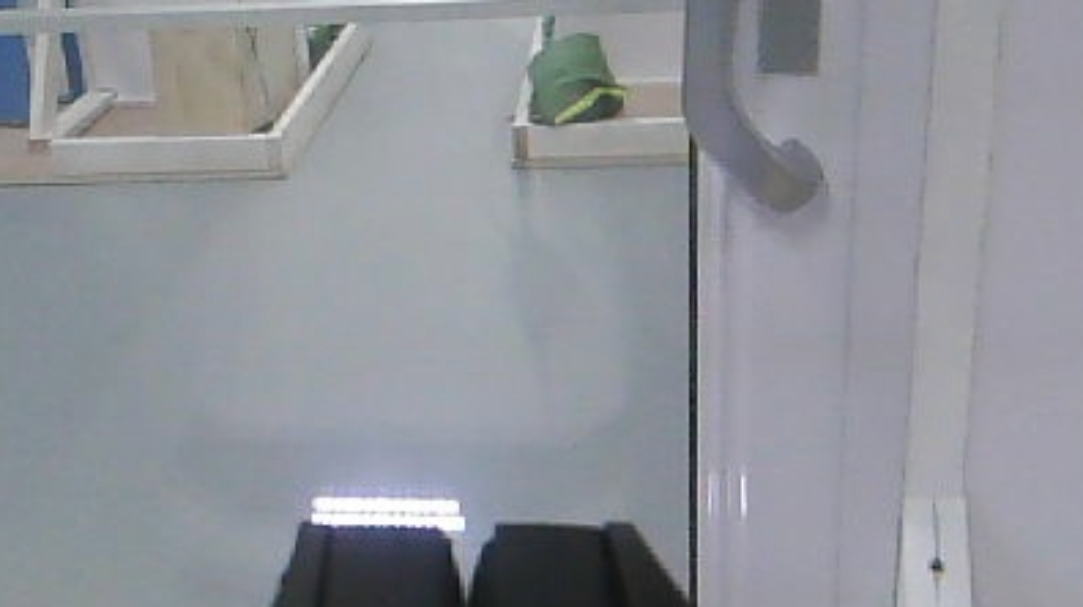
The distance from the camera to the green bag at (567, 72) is sixty-seven centimetres.
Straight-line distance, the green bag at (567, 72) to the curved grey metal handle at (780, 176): twelve centimetres.
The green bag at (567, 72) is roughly four centimetres across.
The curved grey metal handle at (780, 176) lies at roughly sixty-three centimetres from the camera.
